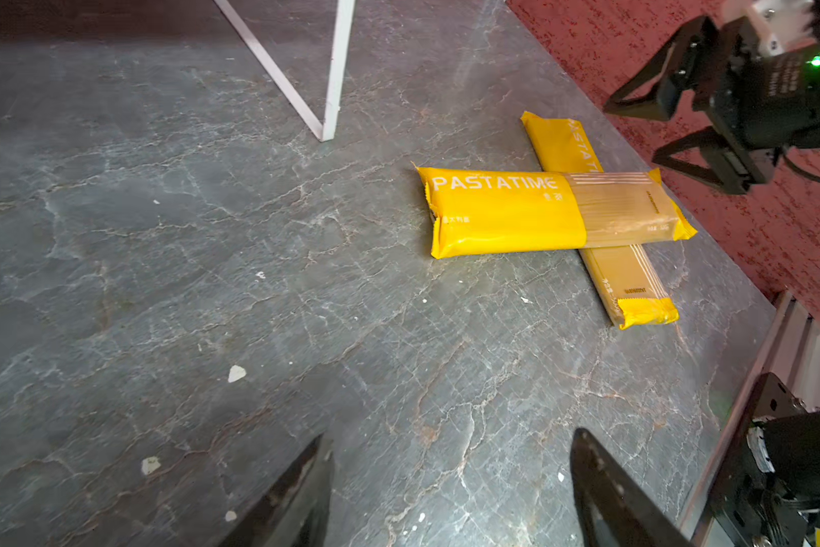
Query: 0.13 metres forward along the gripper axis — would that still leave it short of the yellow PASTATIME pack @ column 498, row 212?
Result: Yes
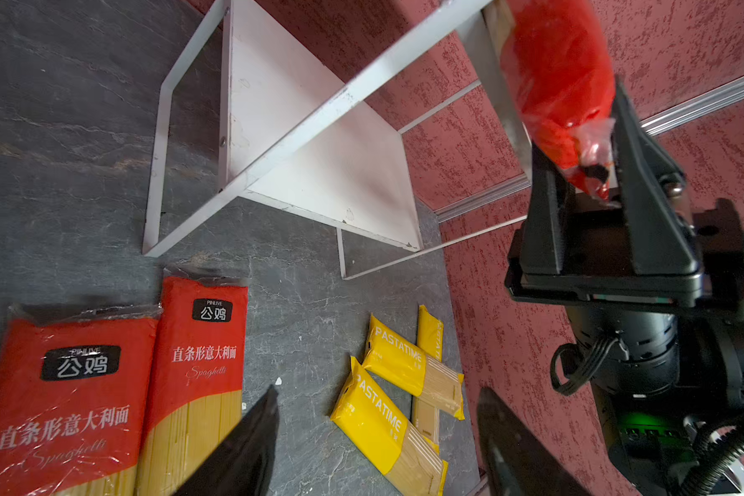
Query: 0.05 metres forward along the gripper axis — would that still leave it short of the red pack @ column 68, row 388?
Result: Yes
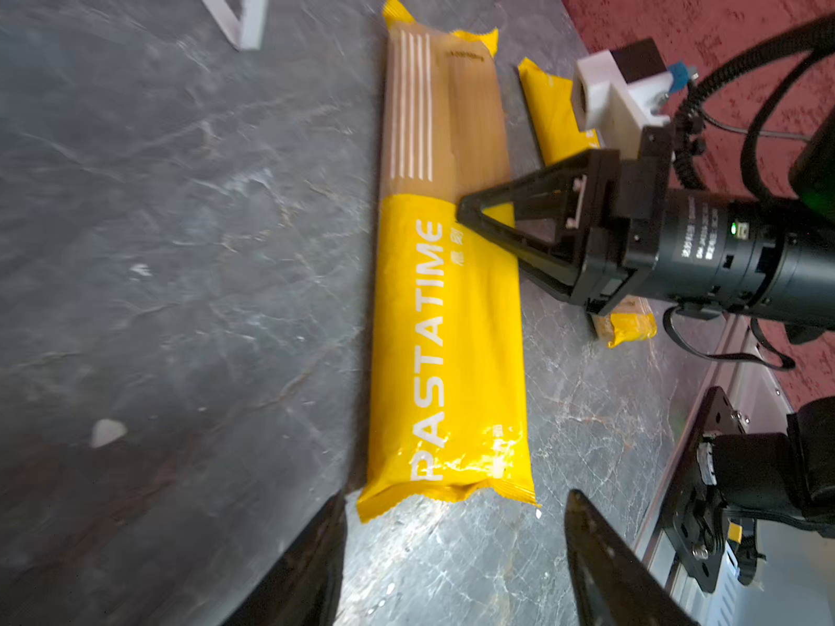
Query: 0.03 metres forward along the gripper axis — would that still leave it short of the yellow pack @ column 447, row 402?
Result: Yes
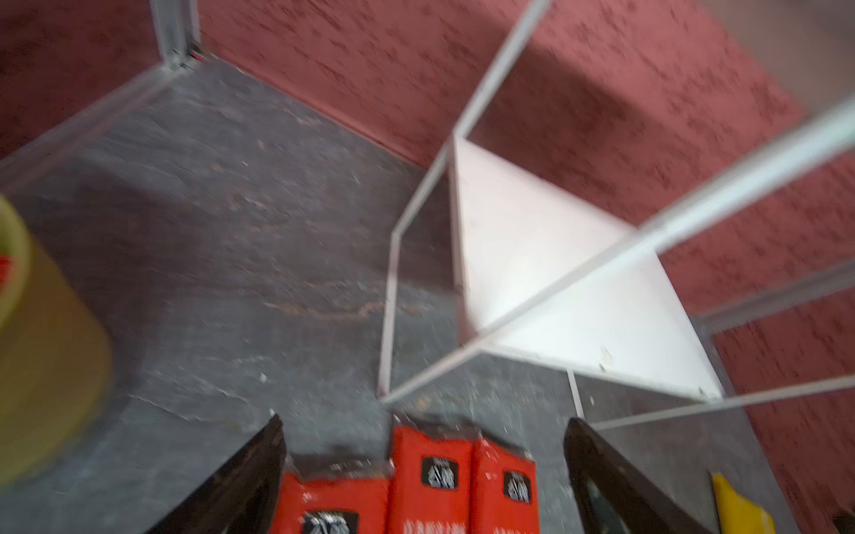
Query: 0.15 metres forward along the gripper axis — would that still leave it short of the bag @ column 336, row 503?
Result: No
